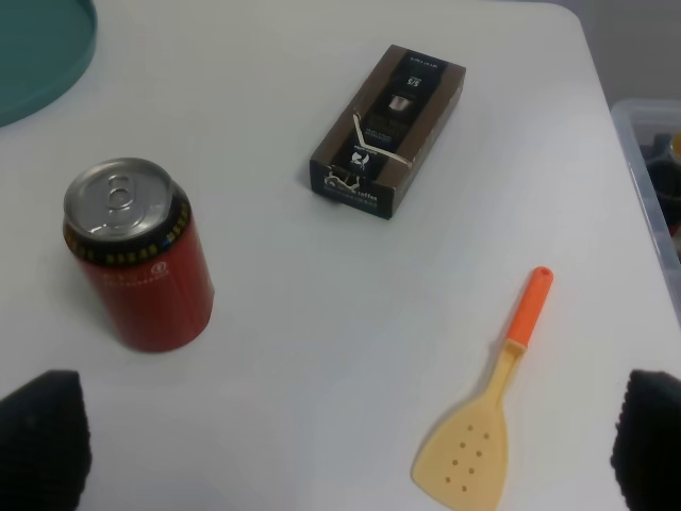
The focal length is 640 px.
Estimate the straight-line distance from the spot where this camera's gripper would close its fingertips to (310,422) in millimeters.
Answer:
268

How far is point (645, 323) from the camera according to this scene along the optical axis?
42.6 cm

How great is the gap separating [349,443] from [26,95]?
0.383m

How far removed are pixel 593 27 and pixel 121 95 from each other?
1.739ft

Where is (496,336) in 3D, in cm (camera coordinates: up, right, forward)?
(-5.0, 10.2, 41.7)

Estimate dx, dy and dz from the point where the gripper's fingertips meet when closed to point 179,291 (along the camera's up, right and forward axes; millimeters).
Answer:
(13, -93, 239)

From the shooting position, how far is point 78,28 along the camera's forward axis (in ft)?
1.898

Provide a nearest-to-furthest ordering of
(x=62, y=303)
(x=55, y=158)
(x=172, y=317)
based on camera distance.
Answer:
(x=172, y=317), (x=62, y=303), (x=55, y=158)

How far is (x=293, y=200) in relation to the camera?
479mm

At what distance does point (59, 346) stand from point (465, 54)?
0.422 m

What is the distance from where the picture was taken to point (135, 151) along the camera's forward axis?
0.504 meters

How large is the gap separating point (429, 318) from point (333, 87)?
0.240 meters

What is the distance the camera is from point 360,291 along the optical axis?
43.4 cm

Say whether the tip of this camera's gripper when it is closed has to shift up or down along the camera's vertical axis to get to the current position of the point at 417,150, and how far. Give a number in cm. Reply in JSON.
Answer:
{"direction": "up", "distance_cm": 10.9}

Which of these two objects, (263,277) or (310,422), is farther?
(263,277)

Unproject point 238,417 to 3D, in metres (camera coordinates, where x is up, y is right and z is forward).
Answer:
(-0.093, -0.058, 0.378)

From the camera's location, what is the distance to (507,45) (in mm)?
601

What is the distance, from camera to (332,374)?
0.397m

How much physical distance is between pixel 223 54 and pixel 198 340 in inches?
11.46

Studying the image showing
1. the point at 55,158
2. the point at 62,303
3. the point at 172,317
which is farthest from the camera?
the point at 55,158

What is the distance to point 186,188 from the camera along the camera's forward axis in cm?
48.3

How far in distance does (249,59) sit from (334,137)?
0.162 metres

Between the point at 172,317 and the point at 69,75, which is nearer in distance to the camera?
the point at 172,317

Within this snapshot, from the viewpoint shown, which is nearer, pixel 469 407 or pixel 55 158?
pixel 469 407

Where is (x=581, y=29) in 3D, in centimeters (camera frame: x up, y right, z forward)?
(22.1, 23.3, 62.1)

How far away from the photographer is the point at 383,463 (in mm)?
365

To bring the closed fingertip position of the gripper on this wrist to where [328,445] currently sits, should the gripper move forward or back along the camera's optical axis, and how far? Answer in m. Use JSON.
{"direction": "forward", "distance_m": 0.251}
